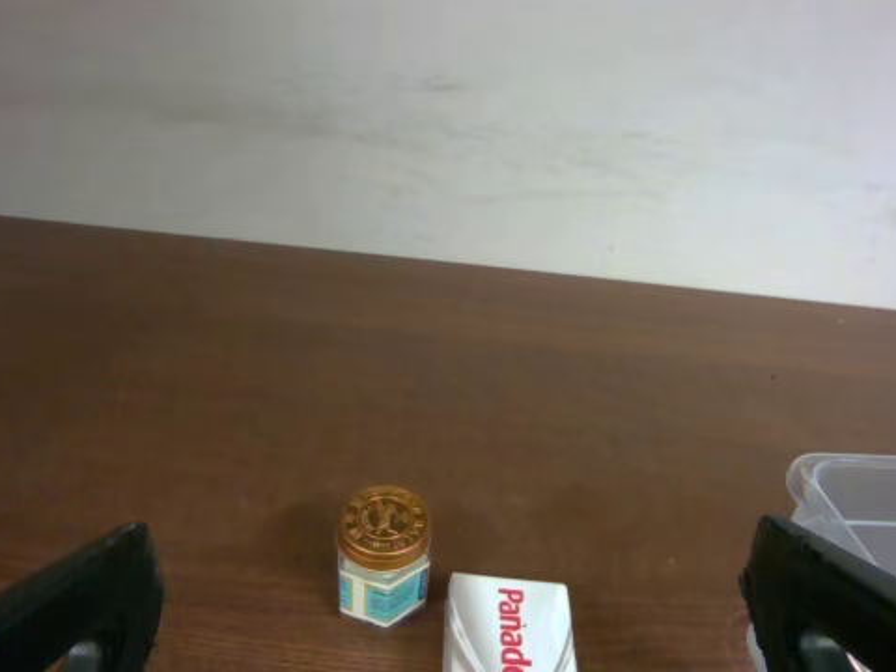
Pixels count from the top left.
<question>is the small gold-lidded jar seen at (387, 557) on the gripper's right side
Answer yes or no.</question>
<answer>No.</answer>
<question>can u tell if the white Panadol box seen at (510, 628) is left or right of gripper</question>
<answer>Right.</answer>
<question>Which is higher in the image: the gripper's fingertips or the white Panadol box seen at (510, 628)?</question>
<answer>The gripper's fingertips.</answer>
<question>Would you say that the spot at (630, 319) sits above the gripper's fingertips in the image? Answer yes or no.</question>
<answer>Yes.</answer>
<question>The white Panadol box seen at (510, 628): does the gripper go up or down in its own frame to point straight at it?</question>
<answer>Down.</answer>
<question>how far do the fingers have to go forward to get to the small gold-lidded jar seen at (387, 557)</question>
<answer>10.7 centimeters.</answer>
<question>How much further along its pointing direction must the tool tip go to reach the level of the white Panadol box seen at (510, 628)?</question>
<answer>9.4 centimeters.</answer>
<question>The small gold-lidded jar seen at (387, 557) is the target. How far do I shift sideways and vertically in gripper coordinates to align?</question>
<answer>Left 2.8 centimeters, down 11.2 centimeters.</answer>
